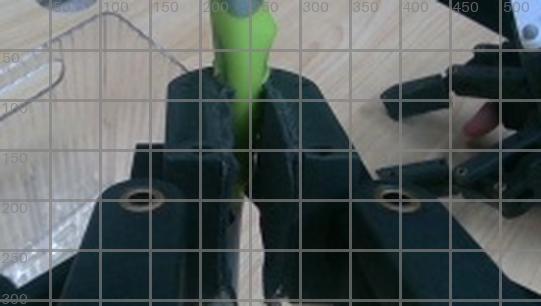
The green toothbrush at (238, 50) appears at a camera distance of 97 millimeters.
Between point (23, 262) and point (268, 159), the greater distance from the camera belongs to point (23, 262).
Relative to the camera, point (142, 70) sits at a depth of 225 millimeters.
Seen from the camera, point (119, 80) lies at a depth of 236 millimeters.
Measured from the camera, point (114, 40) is 221 millimeters away.
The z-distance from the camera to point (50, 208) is 260 millimeters.
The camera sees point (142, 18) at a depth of 396 millimeters.
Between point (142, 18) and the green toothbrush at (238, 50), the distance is 324 millimeters.
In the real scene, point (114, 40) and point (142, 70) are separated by 17 millimeters, point to point.
